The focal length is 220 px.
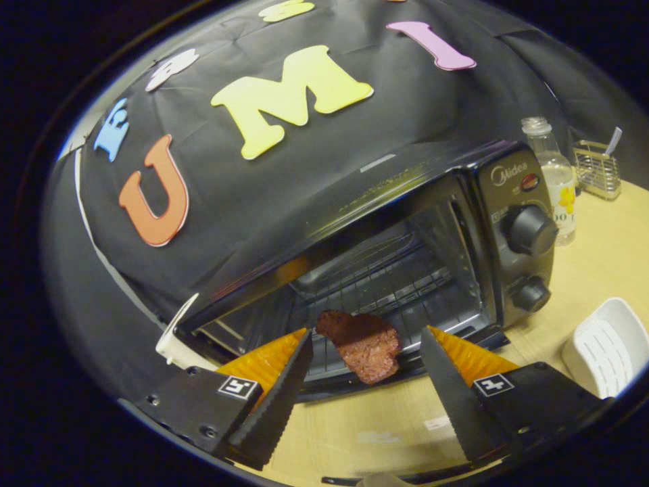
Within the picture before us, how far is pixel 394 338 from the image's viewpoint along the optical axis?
0.640ft

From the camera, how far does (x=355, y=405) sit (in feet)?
0.590

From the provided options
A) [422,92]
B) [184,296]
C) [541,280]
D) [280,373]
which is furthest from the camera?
[184,296]

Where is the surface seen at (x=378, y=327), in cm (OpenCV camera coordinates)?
(5.8, 10.6, 21.6)

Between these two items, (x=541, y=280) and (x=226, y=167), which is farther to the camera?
(x=226, y=167)

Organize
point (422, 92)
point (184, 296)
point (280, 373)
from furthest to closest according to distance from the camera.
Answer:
point (184, 296) → point (422, 92) → point (280, 373)

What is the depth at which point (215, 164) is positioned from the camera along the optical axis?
47.5 cm

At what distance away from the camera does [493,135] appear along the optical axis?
38.1cm

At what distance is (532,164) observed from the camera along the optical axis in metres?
0.076

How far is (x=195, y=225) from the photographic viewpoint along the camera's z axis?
0.521 meters

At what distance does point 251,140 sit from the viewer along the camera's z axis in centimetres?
45.5

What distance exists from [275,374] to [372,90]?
1.948ft

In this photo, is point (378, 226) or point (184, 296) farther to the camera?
point (184, 296)

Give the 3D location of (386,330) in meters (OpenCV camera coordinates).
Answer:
(0.065, 0.108, 0.208)

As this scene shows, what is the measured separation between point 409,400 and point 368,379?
52 mm

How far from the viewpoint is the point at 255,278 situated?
0.129 metres

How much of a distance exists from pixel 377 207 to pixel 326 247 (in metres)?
0.036

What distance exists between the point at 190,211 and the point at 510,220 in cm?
65.0

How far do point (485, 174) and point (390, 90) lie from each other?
0.488m

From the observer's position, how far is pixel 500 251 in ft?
0.355

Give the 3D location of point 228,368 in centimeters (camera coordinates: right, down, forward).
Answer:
(-5.5, 7.3, 8.8)

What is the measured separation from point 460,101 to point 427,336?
62.4cm

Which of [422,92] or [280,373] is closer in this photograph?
[280,373]
